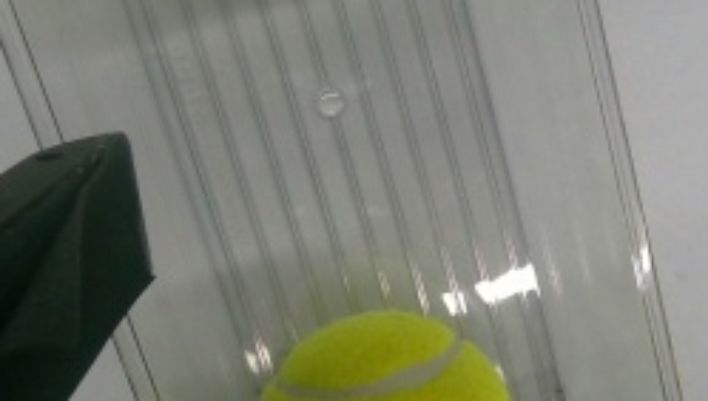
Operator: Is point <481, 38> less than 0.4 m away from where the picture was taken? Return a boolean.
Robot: true
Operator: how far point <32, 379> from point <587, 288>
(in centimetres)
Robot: Around 16.5 cm.
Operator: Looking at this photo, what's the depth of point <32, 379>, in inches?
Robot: 2.7 in, roughly.
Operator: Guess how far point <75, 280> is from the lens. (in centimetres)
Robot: The camera is 7.5 cm from point <75, 280>.
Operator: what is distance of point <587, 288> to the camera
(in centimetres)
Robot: The camera is 19.2 cm from point <587, 288>.
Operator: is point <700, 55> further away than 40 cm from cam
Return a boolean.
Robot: false
